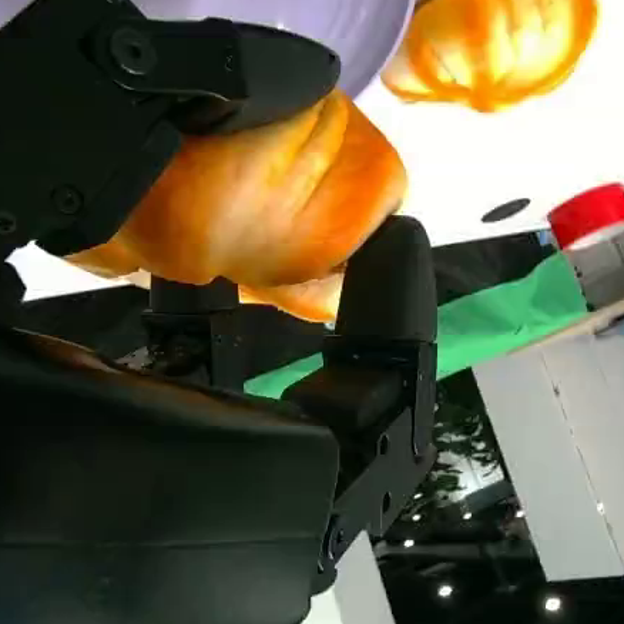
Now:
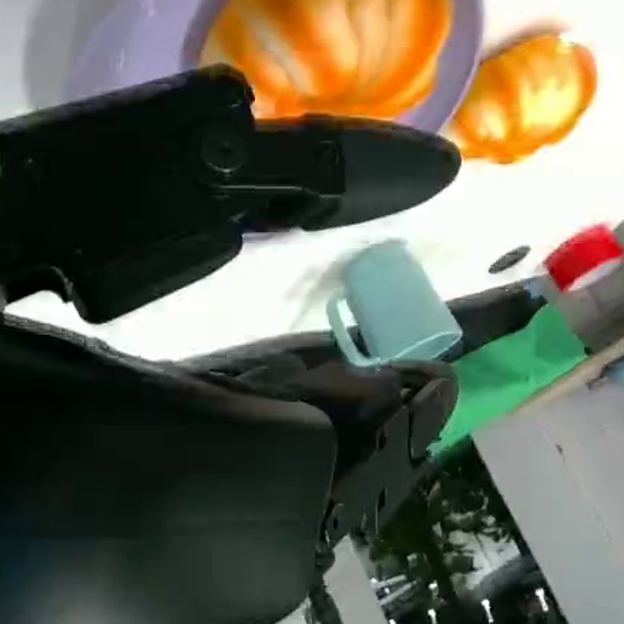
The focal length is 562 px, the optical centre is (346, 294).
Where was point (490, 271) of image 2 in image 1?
[484, 220]
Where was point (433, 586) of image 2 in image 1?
[419, 496]
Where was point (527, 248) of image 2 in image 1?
[526, 201]
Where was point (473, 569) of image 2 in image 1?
[458, 487]
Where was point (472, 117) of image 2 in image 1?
[429, 58]
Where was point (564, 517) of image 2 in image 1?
[550, 456]
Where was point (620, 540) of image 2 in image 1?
[600, 485]
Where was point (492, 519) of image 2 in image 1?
[482, 445]
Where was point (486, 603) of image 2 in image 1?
[467, 516]
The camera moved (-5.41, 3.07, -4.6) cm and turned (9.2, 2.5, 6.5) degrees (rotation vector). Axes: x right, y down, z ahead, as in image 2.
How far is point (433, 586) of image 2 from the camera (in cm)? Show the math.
Match in image 1: (419, 496)
Lens distortion: small
Corrected for the turn = (419, 496) rotated by (-9.2, -2.5, -6.5) degrees = (428, 594)
Disparity in y = 594 - 586 = 8 px, too small to triangulate
Depth by eye ≈ 369.6 cm
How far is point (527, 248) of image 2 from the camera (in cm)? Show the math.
Match in image 1: (526, 201)
Lens distortion: small
Corrected for the turn = (526, 201) rotated by (-9.2, -2.5, -6.5) degrees = (490, 275)
Disparity in x = 490 - 527 = -37 px
Pixels from centre = 490 - 346 = 144 px
Depth = (focal length · move right - pixels from centre · move ahead) / disparity = (562 · (-5.41) - 144 · (-4.6)) / (-37) = (-3040.42 - (-662.4)) / (-37) = -2378.02 / (-37) = 64.3 cm
